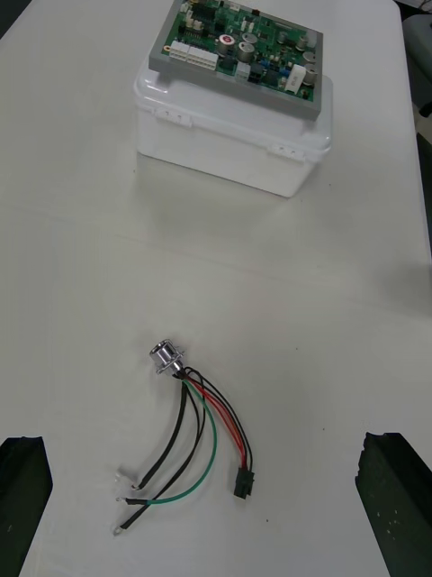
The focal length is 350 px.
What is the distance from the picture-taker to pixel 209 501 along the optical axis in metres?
0.34

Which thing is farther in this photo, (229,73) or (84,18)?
(84,18)

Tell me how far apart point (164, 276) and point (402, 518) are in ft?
1.20

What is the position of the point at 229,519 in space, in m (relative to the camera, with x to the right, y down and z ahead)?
(0.015, 0.222, 0.333)

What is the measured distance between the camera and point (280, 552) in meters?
0.33

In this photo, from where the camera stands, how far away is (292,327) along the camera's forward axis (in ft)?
1.43

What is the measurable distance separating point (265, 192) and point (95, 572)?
47.6 cm

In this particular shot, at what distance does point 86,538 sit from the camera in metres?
0.30

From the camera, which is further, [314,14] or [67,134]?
[314,14]

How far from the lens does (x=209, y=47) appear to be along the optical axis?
0.40 m

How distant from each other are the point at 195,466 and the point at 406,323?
33.2 centimetres

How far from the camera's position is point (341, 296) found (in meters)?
0.47

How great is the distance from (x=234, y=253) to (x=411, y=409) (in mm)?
289

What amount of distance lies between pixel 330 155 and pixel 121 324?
0.44m

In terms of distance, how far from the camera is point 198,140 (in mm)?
444

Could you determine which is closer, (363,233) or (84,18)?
(363,233)

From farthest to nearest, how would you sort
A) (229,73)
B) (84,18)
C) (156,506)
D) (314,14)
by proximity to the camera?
(314,14), (84,18), (229,73), (156,506)

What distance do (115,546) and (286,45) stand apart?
55.9 cm

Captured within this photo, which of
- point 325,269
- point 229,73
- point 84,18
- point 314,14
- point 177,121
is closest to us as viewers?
point 229,73

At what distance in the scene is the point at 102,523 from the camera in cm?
31.1

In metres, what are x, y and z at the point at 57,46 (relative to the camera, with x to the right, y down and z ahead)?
(-0.251, -0.388, 0.563)

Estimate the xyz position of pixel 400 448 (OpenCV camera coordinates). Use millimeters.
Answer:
(52, 44, 96)

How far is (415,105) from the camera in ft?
5.33
